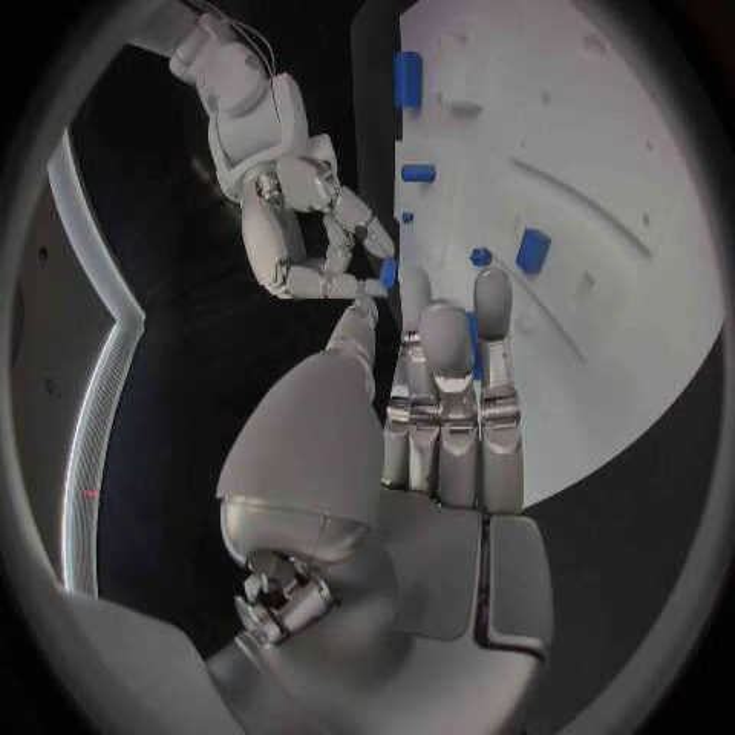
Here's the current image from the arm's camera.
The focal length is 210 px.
What's the distance to the spot at 493,228 from the camera position? Tell me briefly.
Answer: The depth of the spot at 493,228 is 15.2 cm.
Which is farther away in this picture, the spot at 383,161 or the spot at 470,273? Answer in a sentence.
Answer: In this photo, of the spot at 383,161 and the spot at 470,273, the more distant one is the spot at 383,161.
ok so the spot at 464,293 and the spot at 486,207, which one is further away from the camera in this shot
Answer in a sentence.
Answer: Seen from the camera, of the spot at 464,293 and the spot at 486,207 the further one is the spot at 464,293.
How much distance separates the camera from the spot at 202,285? Tell me briefly.
Answer: The spot at 202,285 sits 121.1 cm from the camera.
Does the gap between the lens and the spot at 440,178 exceed 10 cm? (yes/no)
Answer: Yes.
